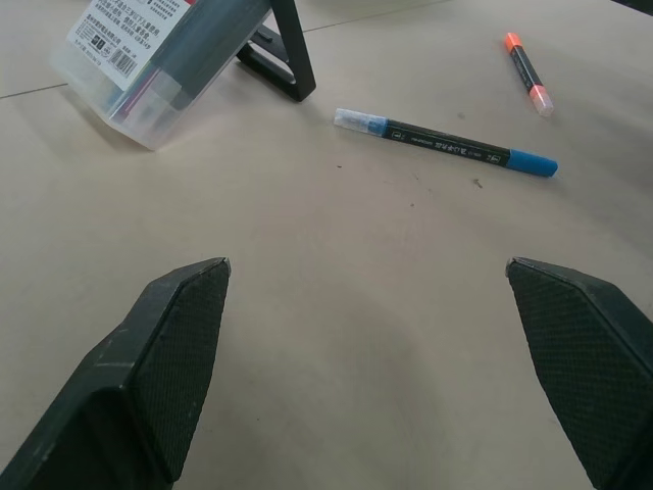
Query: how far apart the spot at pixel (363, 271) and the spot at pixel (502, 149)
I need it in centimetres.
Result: 14.0 centimetres
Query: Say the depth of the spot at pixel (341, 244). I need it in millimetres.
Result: 185 millimetres
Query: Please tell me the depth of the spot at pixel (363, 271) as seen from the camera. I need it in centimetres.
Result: 17.6 centimetres
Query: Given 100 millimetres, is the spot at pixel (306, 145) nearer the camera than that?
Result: No
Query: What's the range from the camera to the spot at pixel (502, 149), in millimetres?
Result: 251 millimetres
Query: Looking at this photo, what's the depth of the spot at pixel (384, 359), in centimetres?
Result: 14.9 centimetres
